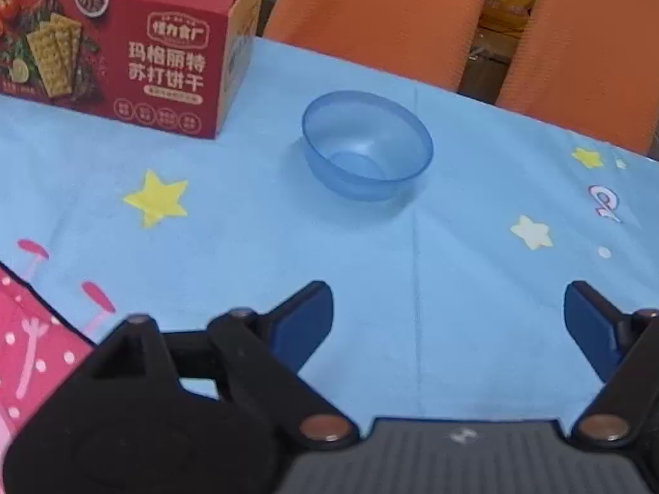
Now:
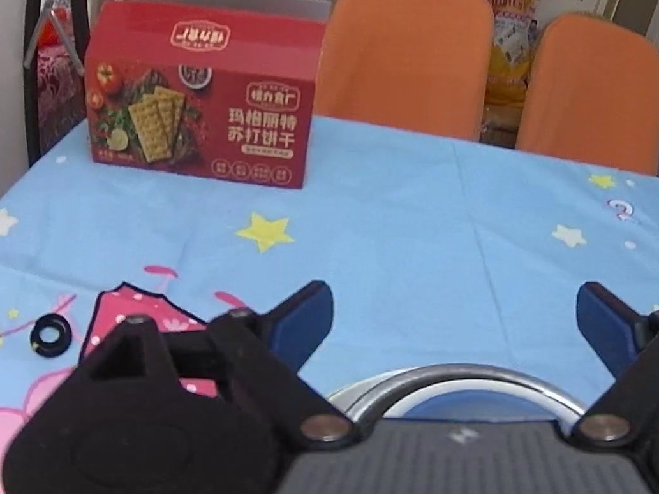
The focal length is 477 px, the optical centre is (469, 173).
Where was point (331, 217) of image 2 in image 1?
[239, 182]
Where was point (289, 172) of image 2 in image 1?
[198, 120]
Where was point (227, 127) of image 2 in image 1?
[128, 64]
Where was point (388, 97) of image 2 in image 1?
[368, 13]
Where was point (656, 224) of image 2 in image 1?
[640, 225]
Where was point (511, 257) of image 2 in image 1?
[452, 259]
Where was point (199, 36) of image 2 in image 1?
out of view
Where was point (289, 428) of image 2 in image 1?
on the gripper
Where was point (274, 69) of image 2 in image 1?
out of view
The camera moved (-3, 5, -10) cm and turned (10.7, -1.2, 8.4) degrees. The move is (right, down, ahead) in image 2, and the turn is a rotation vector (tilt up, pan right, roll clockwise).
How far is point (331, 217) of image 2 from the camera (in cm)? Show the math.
In image 1: (239, 182)
Lens distortion: too large to triangulate
Estimated depth ≈ 40.8 cm
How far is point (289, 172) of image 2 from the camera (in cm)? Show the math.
In image 1: (198, 120)
Lens distortion: too large to triangulate
Estimated depth ≈ 41.7 cm
